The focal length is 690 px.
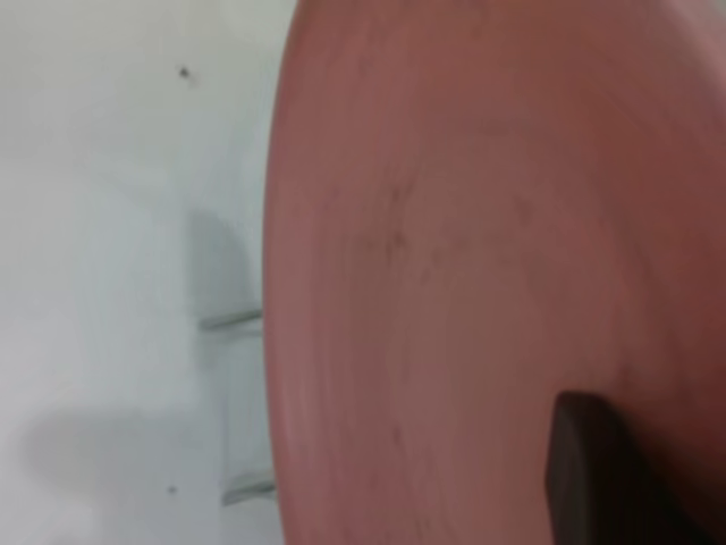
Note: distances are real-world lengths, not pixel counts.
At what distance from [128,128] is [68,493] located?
0.585 ft

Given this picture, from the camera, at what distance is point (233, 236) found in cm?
36.7

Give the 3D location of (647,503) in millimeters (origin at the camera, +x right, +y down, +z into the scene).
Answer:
(38, 30, 91)

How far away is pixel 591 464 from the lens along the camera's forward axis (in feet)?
0.330

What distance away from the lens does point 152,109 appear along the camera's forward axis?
14.17 inches

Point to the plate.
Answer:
(478, 249)

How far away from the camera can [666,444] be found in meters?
0.103

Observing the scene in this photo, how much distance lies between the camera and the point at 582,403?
0.121 m

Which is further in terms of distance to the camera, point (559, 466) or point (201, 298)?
point (201, 298)

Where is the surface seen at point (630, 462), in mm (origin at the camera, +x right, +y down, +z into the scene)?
(40, 27, 101)

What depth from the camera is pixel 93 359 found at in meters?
0.329

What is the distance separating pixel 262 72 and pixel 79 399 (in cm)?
19.9

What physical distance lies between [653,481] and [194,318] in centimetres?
28.4

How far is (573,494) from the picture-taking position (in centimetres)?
10.8

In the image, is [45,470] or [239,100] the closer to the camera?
[45,470]

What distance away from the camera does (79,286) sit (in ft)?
1.089

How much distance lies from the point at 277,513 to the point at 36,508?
112 millimetres

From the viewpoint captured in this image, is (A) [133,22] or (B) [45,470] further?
(A) [133,22]
